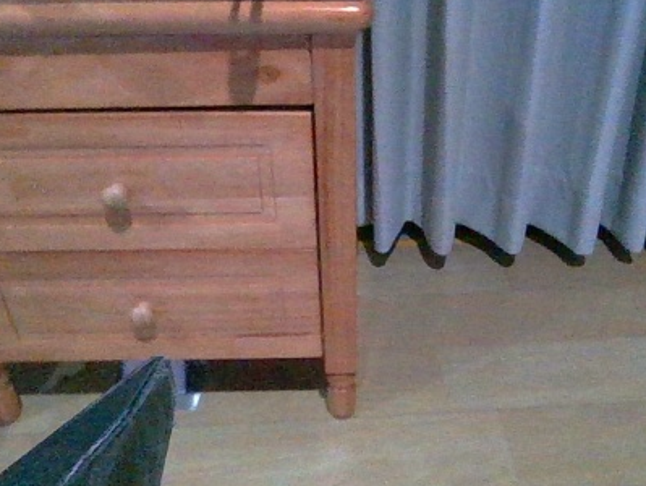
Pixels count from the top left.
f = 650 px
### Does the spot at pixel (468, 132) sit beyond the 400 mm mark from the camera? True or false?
true

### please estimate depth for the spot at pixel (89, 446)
81 mm

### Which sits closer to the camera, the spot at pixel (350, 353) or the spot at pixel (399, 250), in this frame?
the spot at pixel (350, 353)

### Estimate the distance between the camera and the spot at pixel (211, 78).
580 mm

